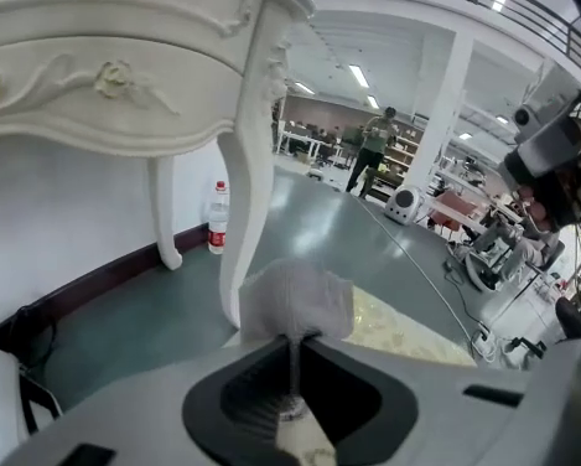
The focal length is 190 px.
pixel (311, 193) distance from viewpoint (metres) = 2.00
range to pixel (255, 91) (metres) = 0.22
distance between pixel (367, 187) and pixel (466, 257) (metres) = 1.72
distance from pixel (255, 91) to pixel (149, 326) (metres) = 0.63
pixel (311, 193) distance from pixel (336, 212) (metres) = 0.44
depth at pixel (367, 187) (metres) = 2.75
